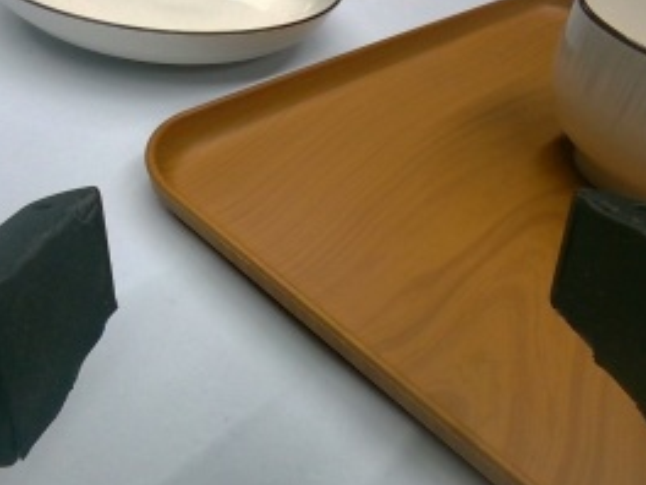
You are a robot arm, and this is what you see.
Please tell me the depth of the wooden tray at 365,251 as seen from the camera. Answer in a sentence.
It's about 175 millimetres away.

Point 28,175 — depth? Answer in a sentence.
Its depth is about 171 millimetres.

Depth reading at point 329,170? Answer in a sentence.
Point 329,170 sits about 204 millimetres away.

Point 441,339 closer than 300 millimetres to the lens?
yep

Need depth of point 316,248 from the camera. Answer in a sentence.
Point 316,248 sits about 171 millimetres away.

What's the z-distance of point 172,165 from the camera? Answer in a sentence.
It's 189 millimetres away.

